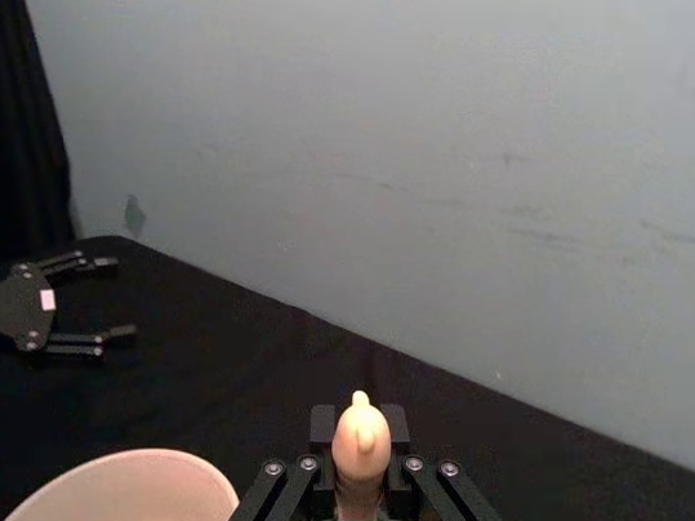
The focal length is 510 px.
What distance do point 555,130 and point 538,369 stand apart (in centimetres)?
21.0

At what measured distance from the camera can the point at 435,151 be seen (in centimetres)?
45.4

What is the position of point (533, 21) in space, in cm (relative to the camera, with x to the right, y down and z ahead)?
(13.5, -17.5, 37.1)

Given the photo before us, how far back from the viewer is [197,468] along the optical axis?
30.3 centimetres

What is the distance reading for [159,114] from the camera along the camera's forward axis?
0.688m

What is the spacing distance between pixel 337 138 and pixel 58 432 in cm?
37.2

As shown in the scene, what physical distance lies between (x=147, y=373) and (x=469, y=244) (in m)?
0.340

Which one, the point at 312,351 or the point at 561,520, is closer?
the point at 561,520

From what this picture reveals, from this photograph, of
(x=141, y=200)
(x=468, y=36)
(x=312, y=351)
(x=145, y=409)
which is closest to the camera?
(x=468, y=36)

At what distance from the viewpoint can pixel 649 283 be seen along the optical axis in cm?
38.1

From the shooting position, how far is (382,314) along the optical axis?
55.5 cm

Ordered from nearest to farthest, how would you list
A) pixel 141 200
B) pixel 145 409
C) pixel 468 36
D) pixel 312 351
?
1. pixel 468 36
2. pixel 145 409
3. pixel 312 351
4. pixel 141 200

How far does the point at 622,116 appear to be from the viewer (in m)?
0.357

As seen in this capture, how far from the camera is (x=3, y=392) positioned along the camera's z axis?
1.552 feet

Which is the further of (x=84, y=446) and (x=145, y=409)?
(x=145, y=409)

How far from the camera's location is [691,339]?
0.376 metres

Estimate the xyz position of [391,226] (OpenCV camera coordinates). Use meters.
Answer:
(0.043, -0.034, 0.510)

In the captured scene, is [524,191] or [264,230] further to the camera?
[264,230]

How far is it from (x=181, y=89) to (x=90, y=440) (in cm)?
43.3

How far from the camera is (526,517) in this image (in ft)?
1.163

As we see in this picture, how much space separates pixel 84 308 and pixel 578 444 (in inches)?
22.47

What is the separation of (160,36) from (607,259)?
0.574 m

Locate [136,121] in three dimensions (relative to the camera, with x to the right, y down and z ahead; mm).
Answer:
(-308, -202, 727)
